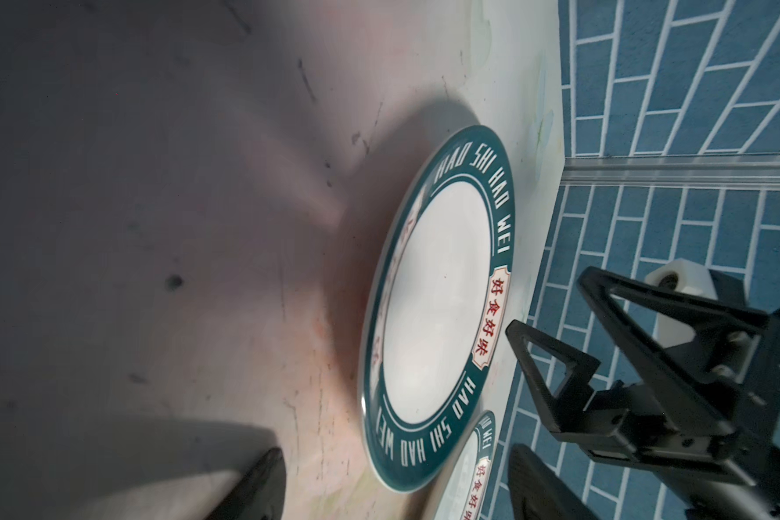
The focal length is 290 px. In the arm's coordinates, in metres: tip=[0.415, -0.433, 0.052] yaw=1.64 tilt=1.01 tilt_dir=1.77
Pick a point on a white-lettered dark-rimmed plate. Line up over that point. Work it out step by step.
White-lettered dark-rimmed plate: at (438, 295)
Spot straight below the gripper: (331, 403)
Gap right in the image: about 0.074 m
Gap up in the image: about 0.015 m
Image right, in the arm's axes = (cos(yaw), sin(yaw)) = (cos(1.64), sin(1.64)) = (-0.069, 0.998)
Image up, in the arm's axes = (-sin(yaw), cos(yaw)) = (-0.998, -0.069)
Move = gap right * image right + gap up * image up = 0.074 * (-0.069, 0.998) + 0.015 * (-0.998, -0.069) = (-0.020, 0.073) m
Goal = tip + move = (0.415, -0.433) + (-0.020, 0.073) = (0.395, -0.360) m
Length of the move = sqrt((-0.020)^2 + 0.073^2) = 0.076 m
Already lined up (within 0.02 m)? 0.076 >= 0.02, so no
